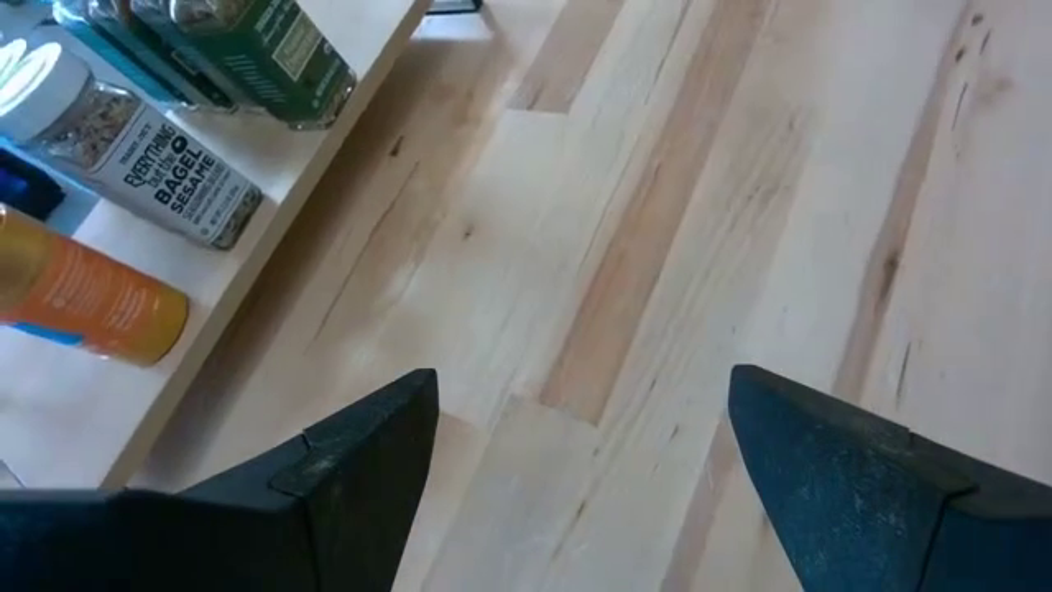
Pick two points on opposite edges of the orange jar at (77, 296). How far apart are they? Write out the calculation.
True span ≈ 4.3 cm
Opposite edges: (56, 340), (98, 254)
Apparent span = √((98 − 56)² + (340 − 254)²) = 96 px
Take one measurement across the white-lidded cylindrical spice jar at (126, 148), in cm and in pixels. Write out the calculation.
True span ≈ 4.6 cm
Opposite edges: (99, 193), (152, 109)
Apparent span = √((152 − 99)² + (193 − 109)²) = 99 px
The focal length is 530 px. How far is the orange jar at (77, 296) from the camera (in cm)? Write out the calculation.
Depth = focal length × true span ÷ apparent span = 530 × 4.3 ÷ 96 = 23.7 cm
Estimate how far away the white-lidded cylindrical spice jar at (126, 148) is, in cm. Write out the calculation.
Depth = focal length × true span ÷ apparent span = 530 × 4.6 ÷ 99 = 24.6 cm
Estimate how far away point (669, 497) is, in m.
0.20
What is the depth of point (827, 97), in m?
0.24
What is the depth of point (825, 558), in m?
0.08
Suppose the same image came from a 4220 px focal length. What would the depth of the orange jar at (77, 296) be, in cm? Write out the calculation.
Depth = focal length × true span ÷ apparent span = 4220 × 4.3 ÷ 96 = 189.0 cm
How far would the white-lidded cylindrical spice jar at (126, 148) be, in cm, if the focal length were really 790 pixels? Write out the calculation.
Depth = focal length × true span ÷ apparent span = 790 × 4.6 ÷ 99 = 36.7 cm
